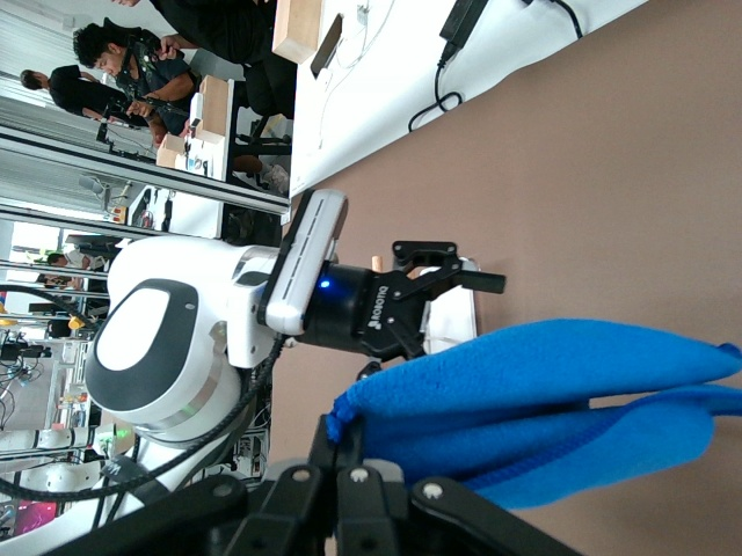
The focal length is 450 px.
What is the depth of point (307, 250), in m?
0.36
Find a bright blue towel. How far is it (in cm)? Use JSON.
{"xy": [490, 414], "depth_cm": 17.3}
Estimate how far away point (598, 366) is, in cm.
16.8
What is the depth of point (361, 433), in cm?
14.5
